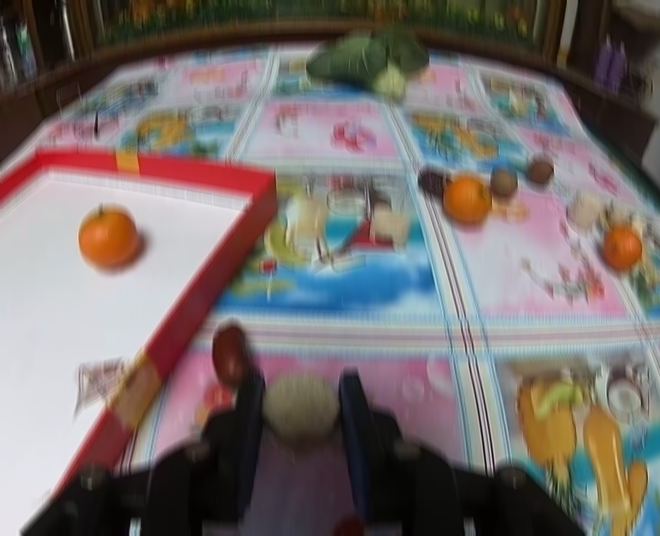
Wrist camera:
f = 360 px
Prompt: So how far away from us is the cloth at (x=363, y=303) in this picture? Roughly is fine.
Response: 169 millimeters.

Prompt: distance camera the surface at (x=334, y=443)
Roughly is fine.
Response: 119 millimeters.

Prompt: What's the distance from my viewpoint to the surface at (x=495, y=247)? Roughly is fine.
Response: 202 millimeters.

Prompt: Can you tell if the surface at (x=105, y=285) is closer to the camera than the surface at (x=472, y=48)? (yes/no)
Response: Yes.

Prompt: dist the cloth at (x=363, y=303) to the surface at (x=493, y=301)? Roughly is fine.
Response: 70 millimeters.

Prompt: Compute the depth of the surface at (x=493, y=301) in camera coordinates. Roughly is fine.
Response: 173 millimeters.

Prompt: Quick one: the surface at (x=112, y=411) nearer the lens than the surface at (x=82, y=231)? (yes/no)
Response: Yes.

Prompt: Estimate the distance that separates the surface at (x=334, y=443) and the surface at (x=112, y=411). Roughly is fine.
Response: 80 millimeters.

